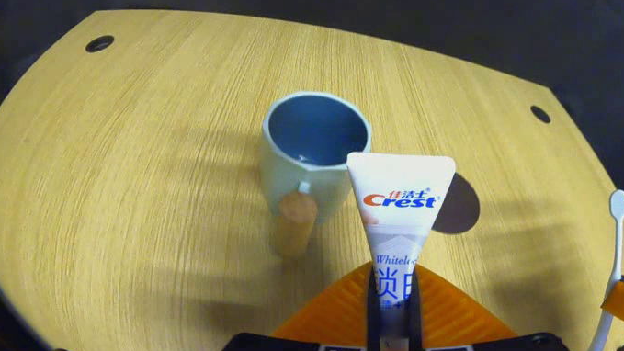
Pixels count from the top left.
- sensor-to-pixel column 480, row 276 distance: 24.7 cm.
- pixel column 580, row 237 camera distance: 28.6 cm.
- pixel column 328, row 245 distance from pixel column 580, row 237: 36.7 cm.
